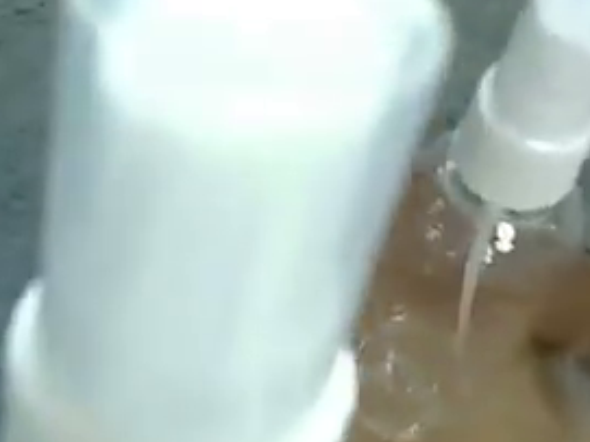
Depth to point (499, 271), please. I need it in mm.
204 mm
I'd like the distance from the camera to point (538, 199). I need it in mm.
186 mm
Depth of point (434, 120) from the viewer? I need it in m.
0.328 m
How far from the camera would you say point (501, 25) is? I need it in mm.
355 mm
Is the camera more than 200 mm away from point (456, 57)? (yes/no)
Yes
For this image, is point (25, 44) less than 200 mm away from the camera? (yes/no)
No
